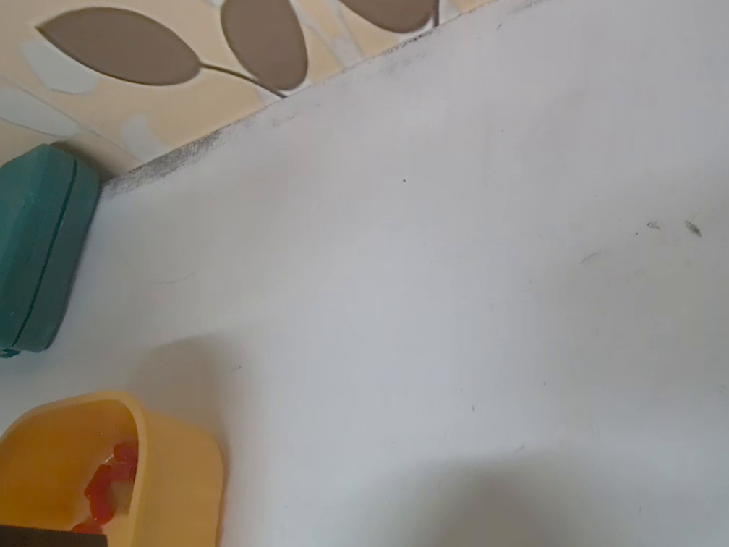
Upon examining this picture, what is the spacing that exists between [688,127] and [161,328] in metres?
0.412

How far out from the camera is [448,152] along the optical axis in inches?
13.40

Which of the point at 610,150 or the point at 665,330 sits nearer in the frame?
the point at 665,330

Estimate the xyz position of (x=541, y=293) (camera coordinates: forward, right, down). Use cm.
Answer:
(25.7, 10.0, 1.0)

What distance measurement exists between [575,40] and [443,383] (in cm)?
22.8

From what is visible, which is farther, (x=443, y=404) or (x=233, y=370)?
(x=233, y=370)

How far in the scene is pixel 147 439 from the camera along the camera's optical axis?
0.949 feet

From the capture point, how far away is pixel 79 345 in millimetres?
502

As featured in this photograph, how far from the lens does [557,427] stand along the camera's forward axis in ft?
0.731

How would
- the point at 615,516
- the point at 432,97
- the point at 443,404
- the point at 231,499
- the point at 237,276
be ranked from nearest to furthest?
1. the point at 615,516
2. the point at 443,404
3. the point at 231,499
4. the point at 432,97
5. the point at 237,276

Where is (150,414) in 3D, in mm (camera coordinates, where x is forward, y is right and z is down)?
(311, -122, 79)

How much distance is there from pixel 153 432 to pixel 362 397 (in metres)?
0.118

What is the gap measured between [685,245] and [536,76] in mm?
155

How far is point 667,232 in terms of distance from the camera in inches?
9.03

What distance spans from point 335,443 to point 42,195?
403mm

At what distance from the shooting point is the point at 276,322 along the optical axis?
36.9cm

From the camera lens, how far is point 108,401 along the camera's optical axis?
1.061 ft

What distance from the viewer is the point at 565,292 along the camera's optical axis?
24.9 centimetres

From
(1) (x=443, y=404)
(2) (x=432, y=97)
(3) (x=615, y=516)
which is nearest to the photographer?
(3) (x=615, y=516)

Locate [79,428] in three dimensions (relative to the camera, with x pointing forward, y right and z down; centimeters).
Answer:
(36.9, -18.9, 10.1)

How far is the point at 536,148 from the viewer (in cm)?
29.9

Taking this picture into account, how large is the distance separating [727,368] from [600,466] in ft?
0.232
